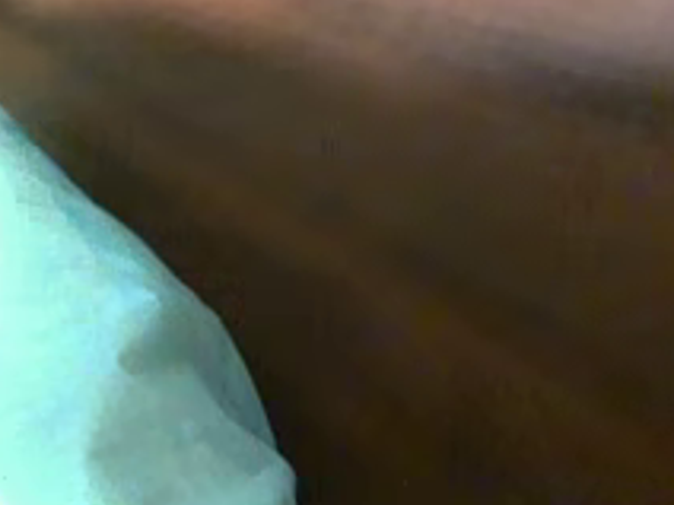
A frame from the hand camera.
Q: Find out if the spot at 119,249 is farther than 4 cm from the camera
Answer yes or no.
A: yes
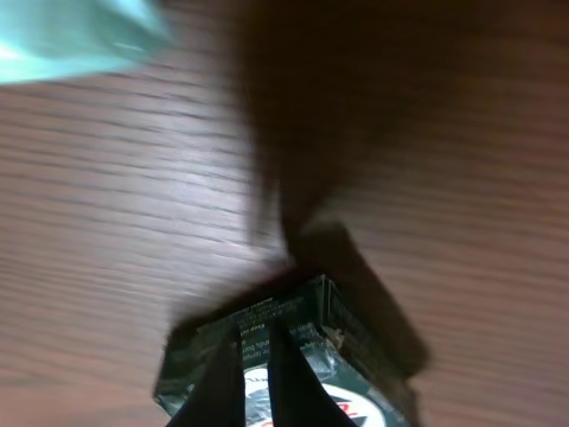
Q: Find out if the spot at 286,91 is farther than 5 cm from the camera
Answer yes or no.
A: yes
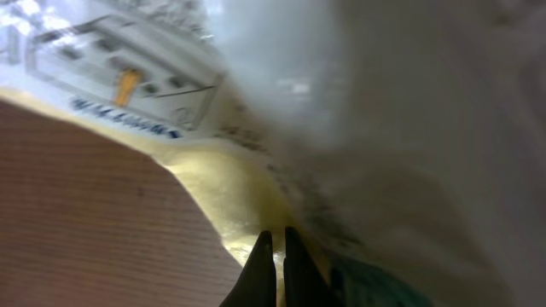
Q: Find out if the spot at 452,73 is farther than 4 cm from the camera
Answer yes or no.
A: yes
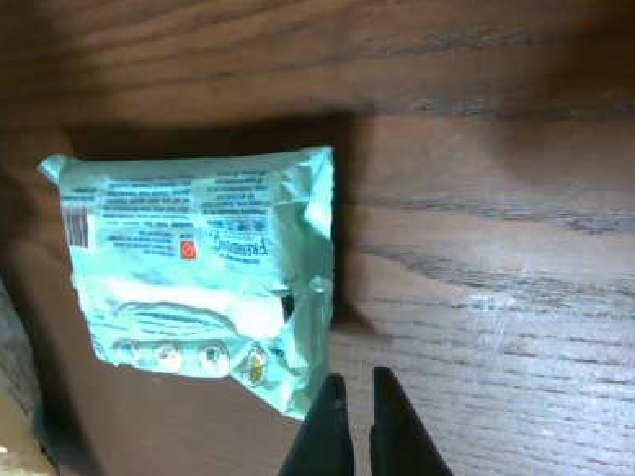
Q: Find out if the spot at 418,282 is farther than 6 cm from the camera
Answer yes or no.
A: yes
